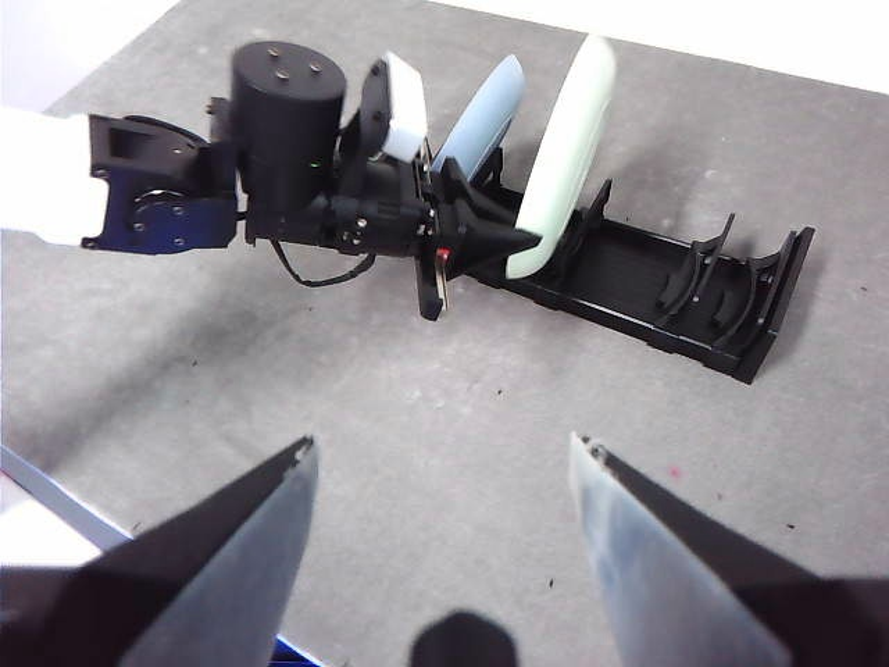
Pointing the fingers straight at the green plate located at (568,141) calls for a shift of 78 mm to the right and 39 mm up.
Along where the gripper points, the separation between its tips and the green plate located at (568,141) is 330 mm.
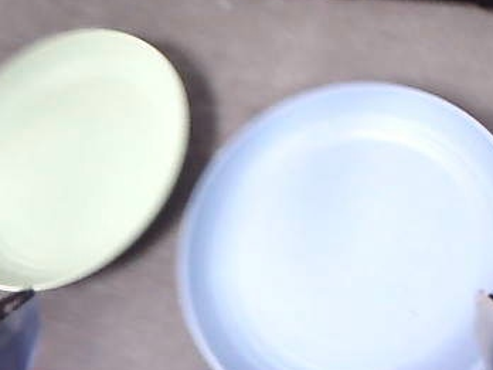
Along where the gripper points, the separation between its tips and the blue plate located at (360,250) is 222 mm.
